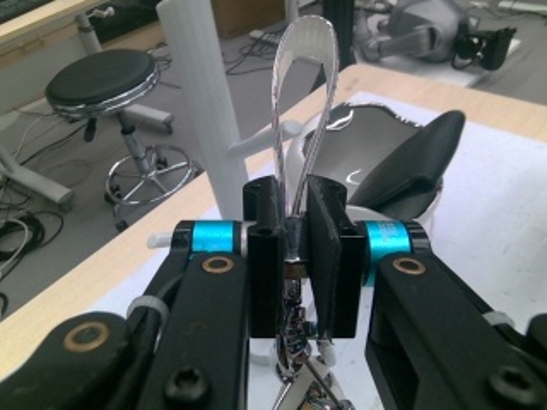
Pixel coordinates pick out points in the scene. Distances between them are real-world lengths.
1. How far apart, point to point, are the point at (469, 163) and the point at (125, 64)?
About 37.3 inches
2. Estimate how far from the lens the point at (518, 164) is.
About 16.3 inches
3. What's the distance to the point at (98, 28) from the camera position?
About 83.0 inches
4. What is the distance between the camera and the point at (129, 190)?
About 52.5 inches
